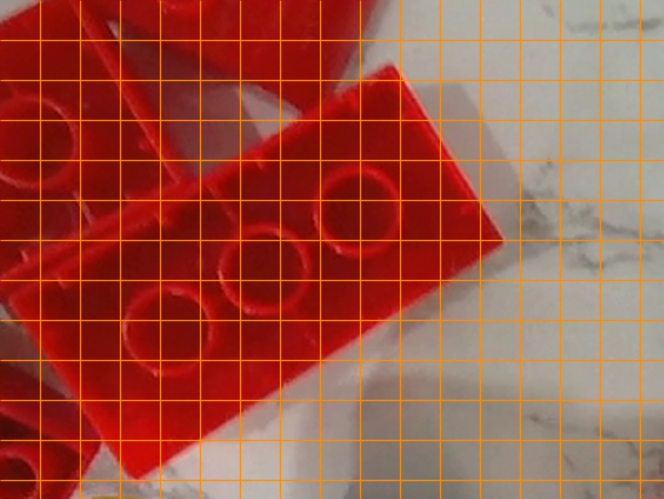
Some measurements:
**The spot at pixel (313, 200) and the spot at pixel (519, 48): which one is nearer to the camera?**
the spot at pixel (313, 200)

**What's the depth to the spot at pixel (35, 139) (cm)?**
around 13.1cm

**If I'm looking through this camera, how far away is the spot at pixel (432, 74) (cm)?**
around 15.1cm

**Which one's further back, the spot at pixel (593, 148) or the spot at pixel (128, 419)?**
the spot at pixel (593, 148)

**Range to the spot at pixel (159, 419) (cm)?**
around 12.9cm

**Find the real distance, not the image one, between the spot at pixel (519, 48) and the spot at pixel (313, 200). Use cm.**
around 4.9cm

